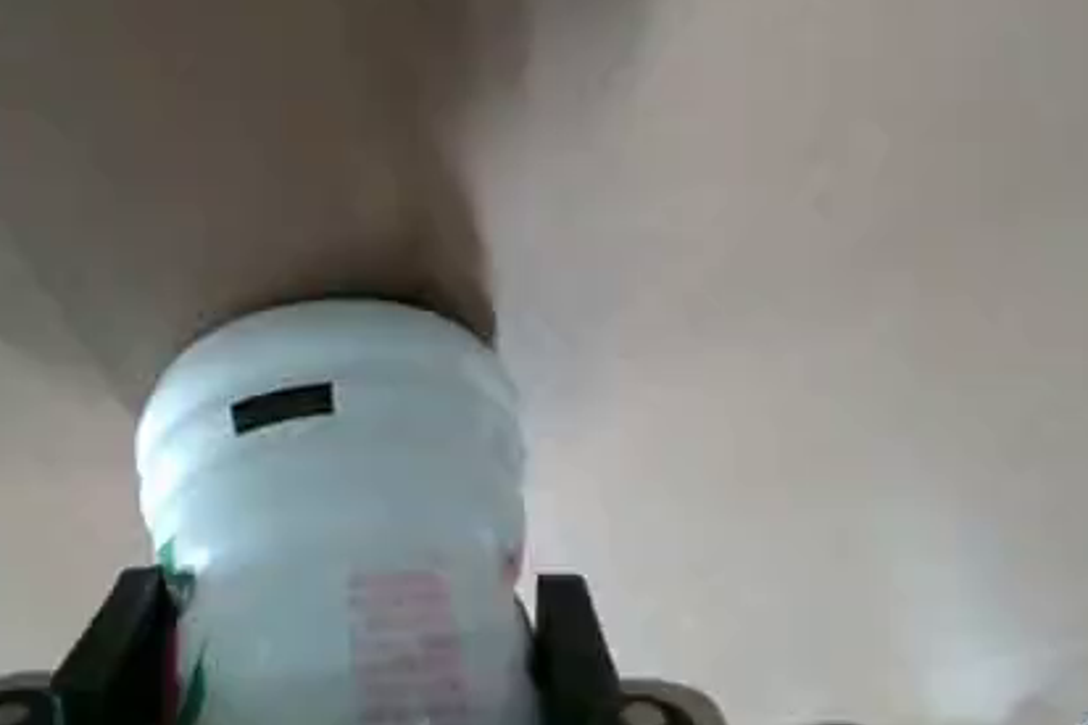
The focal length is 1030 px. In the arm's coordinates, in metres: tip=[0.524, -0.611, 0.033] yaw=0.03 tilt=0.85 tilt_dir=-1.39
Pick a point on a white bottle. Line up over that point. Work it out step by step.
White bottle: at (330, 446)
Going straight down, the gripper lands at: (331, 399)
Error right in the picture ≈ 0.000 m
Error up in the picture ≈ 0.031 m (measured in the arm's xy plane; from this camera angle, the point appears below the landing spot)
Picture right, in the arm's axes = (cos(yaw), sin(yaw)) = (cos(0.03), sin(0.03)) = (1.000, 0.030)
Picture up, in the arm's axes = (-sin(yaw), cos(yaw)) = (-0.030, 1.000)
Move = error right * picture right + error up * picture up = 0.000 * (1.000, 0.030) + 0.031 * (-0.030, 1.000) = (-0.001, 0.031) m
New position = tip + move = (0.524, -0.611) + (-0.001, 0.031) = (0.523, -0.580) m
Length of the move = sqrt((-0.001)^2 + 0.031^2) = 0.031 m
Lined up before the move (within 0.02 m)? 0.031 >= 0.02, so no
